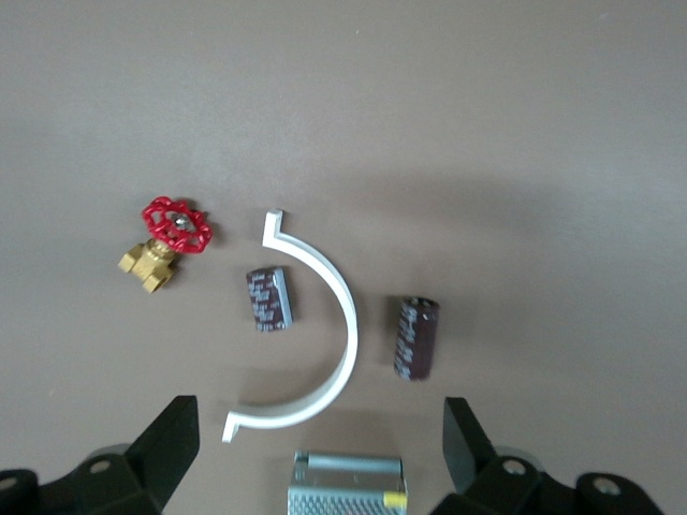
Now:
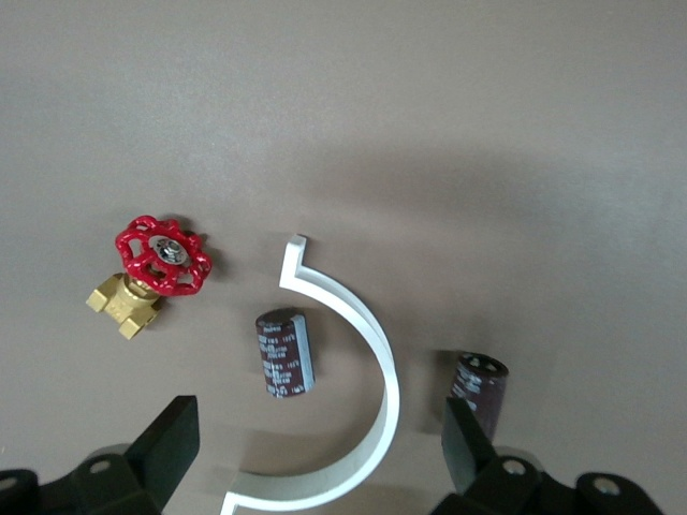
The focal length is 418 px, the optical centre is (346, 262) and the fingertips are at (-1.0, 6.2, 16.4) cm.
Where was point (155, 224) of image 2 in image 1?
[169, 203]
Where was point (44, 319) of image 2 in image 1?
[85, 280]
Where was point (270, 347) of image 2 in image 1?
[256, 292]
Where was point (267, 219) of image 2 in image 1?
[253, 198]
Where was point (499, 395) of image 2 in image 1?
[433, 325]
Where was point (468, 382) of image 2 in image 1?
[408, 315]
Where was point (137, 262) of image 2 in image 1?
[158, 227]
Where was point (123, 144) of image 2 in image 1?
[144, 145]
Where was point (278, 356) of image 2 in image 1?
[263, 299]
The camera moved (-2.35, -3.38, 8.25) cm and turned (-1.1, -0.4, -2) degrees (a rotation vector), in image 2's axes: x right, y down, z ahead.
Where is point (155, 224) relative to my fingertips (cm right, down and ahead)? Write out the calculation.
Match in image 1: (169, 203)
Lens distortion: small
Corrected for the turn = (169, 203) rotated by (1.1, 0.4, 2) degrees = (174, 189)
Shift in y = 189 - 224 = -35 px
Pixels from centre = 189 - 262 = -73 px
Depth = (focal length · move down - pixels from centre · move ahead) / shift = (418 · (-3.38) - (-73) · 8.25) / (-35) = (-1412.84 - (-602.25)) / (-35) = -810.59 / (-35) = 23.2 cm
Right of the camera = (x - centre x) · depth / focal length = (155 - 346) · 23.2 / 418 = -10.6 cm
Down from the camera = (y - centre y) · depth / focal length = (224 - 262) · 23.2 / 418 = -2.1 cm
Offset = (right, down, depth) - fingertips = (-10.6, -2.1, 23.2) - (-1.0, 6.2, 16.4) = (-9.6, -8.3, 6.8) cm
Would the fingertips close on that exact spot? no
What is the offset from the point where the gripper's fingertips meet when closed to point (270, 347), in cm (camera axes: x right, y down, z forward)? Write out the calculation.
Match in image 1: (256, 292)
Lens distortion: small
Corrected for the turn = (256, 292) rotated by (1.1, 0.4, 2) degrees = (258, 281)
Shift in y = 281 - 347 = -66 px
Pixels from centre = 281 - 262 = 19 px
Depth = (focal length · move down - pixels from centre · move ahead) / shift = (418 · (-3.38) - 19 · 8.25) / (-66) = (-1412.84 - 156.75) / (-66) = -1569.59 / (-66) = 23.8 cm
Right of the camera = (x - centre x) · depth / focal length = (270 - 346) · 23.8 / 418 = -4.3 cm
Down from the camera = (y - centre y) · depth / focal length = (347 - 262) · 23.8 / 418 = 4.8 cm
Offset = (right, down, depth) - fingertips = (-4.3, 4.8, 23.8) - (-1.0, 6.2, 16.4) = (-3.3, -1.4, 7.4) cm
Would the fingertips close on that exact spot? no
